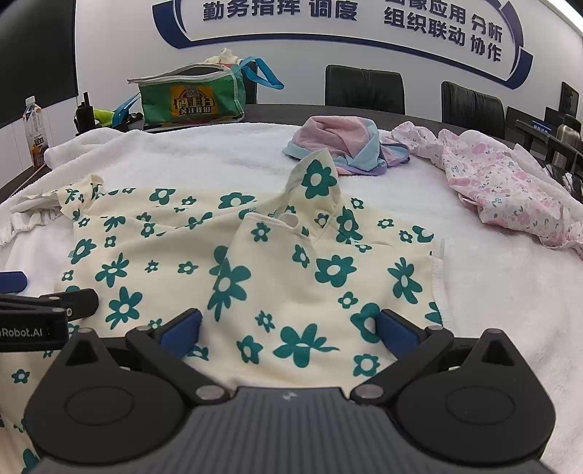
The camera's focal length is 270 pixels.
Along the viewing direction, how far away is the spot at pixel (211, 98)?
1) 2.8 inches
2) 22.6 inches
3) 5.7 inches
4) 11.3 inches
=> 2)
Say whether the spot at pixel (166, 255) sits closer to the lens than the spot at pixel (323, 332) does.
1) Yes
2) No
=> 2)
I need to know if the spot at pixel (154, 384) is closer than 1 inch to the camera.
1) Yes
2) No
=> 2)
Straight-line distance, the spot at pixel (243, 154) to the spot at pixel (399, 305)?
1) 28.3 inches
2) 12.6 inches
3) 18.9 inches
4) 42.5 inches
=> 2)
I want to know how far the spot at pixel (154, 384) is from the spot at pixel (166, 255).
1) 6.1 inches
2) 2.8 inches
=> 1)
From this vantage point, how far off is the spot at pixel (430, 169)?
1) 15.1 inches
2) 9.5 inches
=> 1)
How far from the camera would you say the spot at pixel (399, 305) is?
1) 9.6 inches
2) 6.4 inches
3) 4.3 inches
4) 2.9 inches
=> 2)
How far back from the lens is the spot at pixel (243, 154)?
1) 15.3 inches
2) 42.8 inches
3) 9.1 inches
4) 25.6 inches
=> 1)
